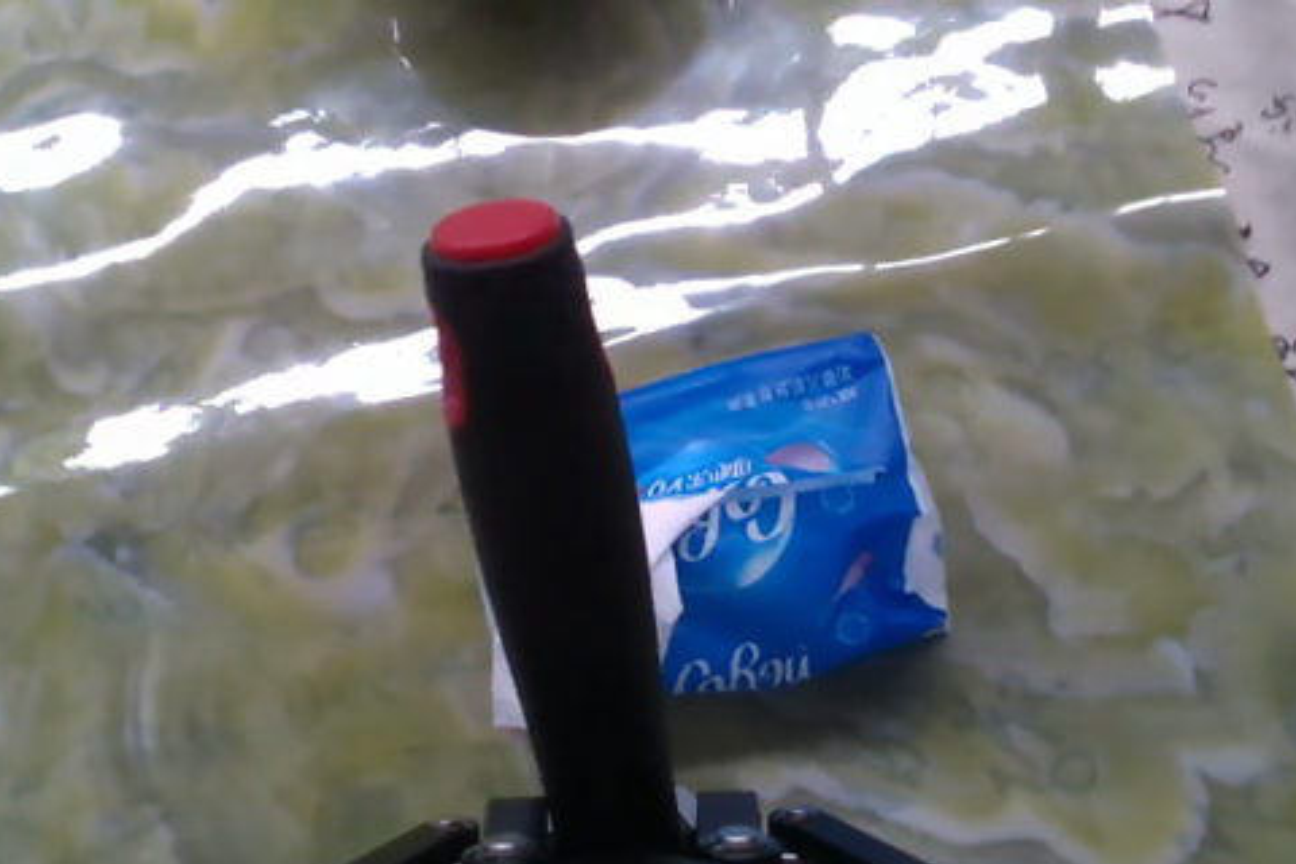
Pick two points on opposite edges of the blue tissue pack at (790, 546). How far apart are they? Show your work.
True size ≈ 10.4 cm
Edge pixels: (753, 358), (816, 673)
Size in pixels = sqrt((816 - 753)^2 + (673 - 358)^2) = 321 px
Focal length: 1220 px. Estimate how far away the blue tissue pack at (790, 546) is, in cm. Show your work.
Distance from the camera = focal length * true size / size in pixels = 1220 * 10.4 / 321 = 39.5 cm
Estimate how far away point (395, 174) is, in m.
0.494
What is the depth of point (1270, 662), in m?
0.376
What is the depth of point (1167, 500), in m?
0.397
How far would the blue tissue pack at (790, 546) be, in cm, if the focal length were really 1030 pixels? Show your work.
Distance from the camera = focal length * true size / size in pixels = 1030 * 10.4 / 321 = 33.4 cm
